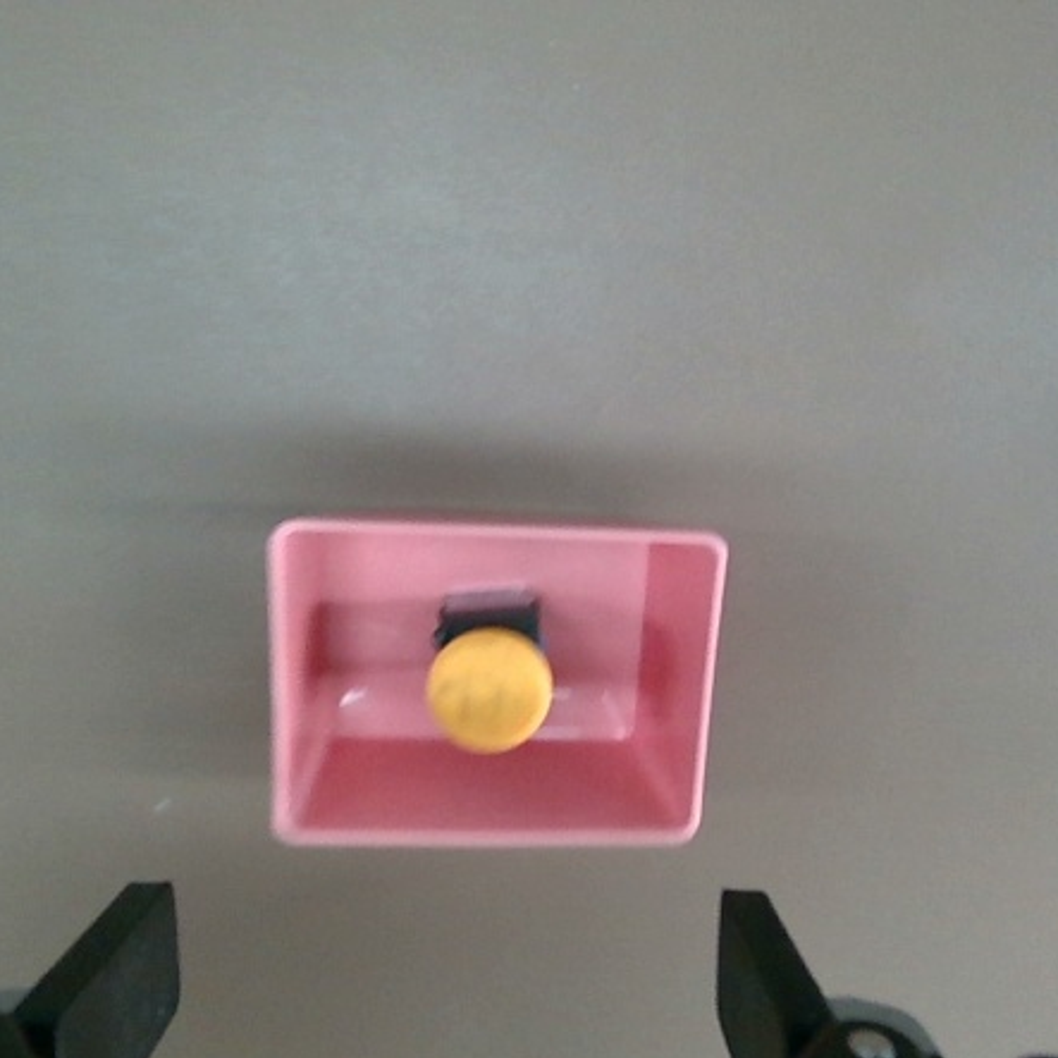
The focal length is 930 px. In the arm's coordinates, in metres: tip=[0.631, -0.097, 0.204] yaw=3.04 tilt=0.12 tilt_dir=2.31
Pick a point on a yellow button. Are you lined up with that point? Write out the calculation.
Yellow button: pixel (493, 679)
Spot straight below the gripper: (441, 690)
Gap right in the image: about 0.017 m
Gap up in the image: about 0.003 m
Image right, in the arm's axes = (cos(yaw), sin(yaw)) = (cos(3.04), sin(3.04)) = (-0.995, 0.101)
Image up, in the arm's axes = (-sin(yaw), cos(yaw)) = (-0.101, -0.995)
Move = gap right * image right + gap up * image up = 0.017 * (-0.995, 0.101) + 0.003 * (-0.101, -0.995) = (-0.017, -0.001) m
Target = tip + move = (0.631, -0.097) + (-0.017, -0.001) = (0.614, -0.098) m
Distance to move = sqrt((-0.017)^2 + (-0.001)^2) = 0.017 m
Lined up (within 0.02 m)? 0.017 < 0.02, so yes
